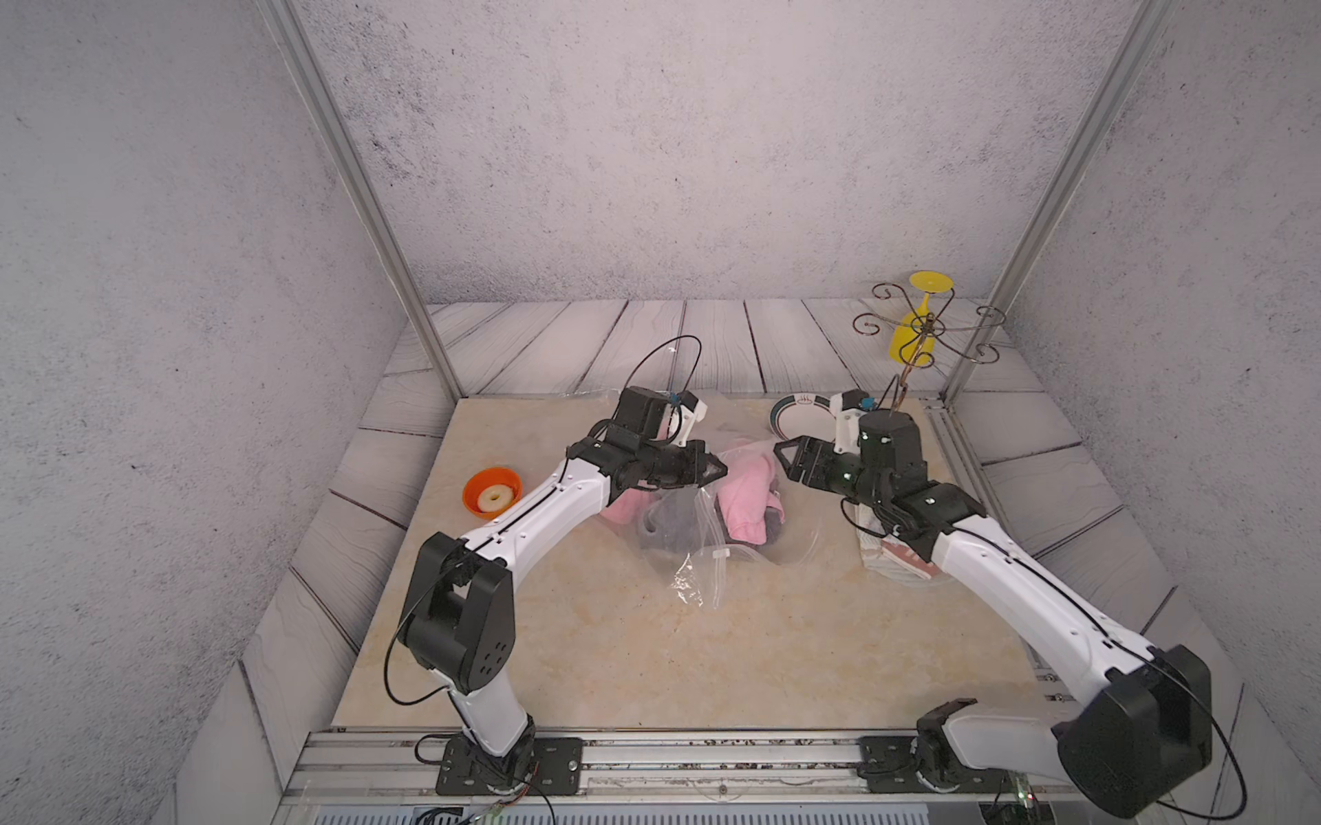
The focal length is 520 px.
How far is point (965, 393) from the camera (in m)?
1.22
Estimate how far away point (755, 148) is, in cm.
86.3
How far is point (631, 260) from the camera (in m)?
1.02
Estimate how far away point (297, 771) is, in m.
0.75
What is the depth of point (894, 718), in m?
0.80
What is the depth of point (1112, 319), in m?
0.81
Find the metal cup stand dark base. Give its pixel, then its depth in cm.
(929, 327), 90.3 cm
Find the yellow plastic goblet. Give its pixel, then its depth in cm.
(914, 341), 89.9 cm
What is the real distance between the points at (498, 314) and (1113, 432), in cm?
113.3
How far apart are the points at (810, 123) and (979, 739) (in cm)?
88.8
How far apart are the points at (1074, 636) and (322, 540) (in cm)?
94.8
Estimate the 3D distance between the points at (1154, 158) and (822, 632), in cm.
85.5
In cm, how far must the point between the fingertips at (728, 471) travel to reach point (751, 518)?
10.2
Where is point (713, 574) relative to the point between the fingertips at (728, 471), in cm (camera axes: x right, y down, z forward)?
-2.5, 15.9, -1.4
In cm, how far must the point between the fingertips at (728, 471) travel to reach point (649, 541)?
18.0
